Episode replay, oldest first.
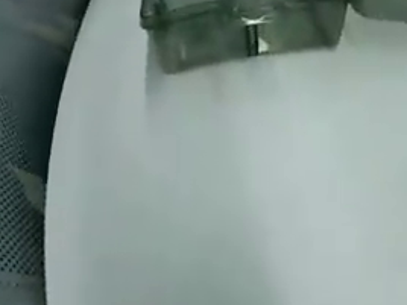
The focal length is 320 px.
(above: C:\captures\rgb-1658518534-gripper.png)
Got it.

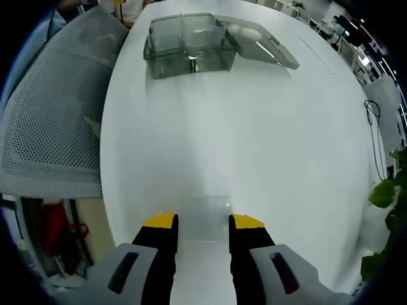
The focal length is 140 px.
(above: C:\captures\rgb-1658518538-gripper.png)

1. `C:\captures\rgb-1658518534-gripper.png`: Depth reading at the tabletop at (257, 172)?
6.0 in
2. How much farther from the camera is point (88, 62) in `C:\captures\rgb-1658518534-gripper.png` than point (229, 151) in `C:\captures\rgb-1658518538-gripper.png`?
3.8 in
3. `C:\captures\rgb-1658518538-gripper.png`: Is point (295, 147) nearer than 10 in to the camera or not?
Yes
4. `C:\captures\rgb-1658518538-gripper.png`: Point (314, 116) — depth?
6.1 in
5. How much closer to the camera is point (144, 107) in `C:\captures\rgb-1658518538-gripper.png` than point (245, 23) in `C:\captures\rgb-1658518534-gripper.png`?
0.9 in
